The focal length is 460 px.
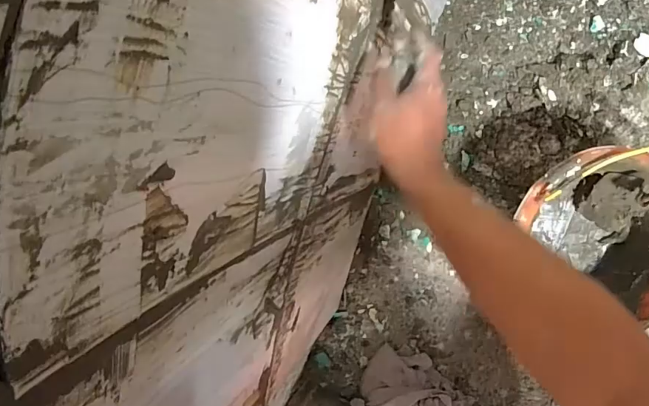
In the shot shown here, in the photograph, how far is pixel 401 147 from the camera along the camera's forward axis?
14.19 inches

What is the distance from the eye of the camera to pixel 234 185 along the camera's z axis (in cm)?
29.9

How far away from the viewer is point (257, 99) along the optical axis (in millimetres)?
286

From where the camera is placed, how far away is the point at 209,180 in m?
0.264

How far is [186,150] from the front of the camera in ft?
0.756

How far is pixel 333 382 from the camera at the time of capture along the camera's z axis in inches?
34.52

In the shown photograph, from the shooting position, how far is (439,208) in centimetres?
33.9

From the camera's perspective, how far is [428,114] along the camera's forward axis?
0.364 m
